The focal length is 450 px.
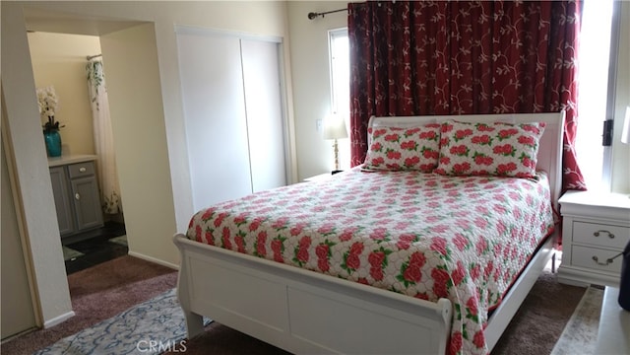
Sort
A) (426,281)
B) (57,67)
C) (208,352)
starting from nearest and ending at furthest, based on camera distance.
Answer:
1. (426,281)
2. (208,352)
3. (57,67)

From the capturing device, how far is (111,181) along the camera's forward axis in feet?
15.8

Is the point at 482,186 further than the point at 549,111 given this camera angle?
No

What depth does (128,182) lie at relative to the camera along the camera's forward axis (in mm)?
3848

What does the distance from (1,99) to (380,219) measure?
219 cm

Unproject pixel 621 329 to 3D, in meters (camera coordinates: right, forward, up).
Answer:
(0.74, 1.08, -0.37)

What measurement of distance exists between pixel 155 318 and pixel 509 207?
218 centimetres

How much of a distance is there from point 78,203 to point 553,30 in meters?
4.50

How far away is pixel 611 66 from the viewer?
2.98 metres

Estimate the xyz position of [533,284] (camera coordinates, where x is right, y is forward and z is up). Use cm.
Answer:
(130, 266, -64)

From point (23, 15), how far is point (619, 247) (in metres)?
3.79

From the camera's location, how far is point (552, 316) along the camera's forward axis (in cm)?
256

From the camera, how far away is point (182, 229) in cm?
360

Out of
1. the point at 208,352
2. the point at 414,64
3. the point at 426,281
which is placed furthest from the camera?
the point at 414,64

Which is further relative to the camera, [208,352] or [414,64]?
[414,64]

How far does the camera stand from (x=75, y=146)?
189 inches

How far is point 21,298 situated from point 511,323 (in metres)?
2.86

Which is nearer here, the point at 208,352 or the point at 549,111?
the point at 208,352

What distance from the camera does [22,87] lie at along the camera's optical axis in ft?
8.44

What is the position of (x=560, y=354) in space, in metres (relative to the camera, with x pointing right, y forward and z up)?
(1.21, 2.20, -0.87)

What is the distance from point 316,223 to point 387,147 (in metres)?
1.57

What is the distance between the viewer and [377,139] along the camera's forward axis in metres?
3.55

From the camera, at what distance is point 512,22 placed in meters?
3.25
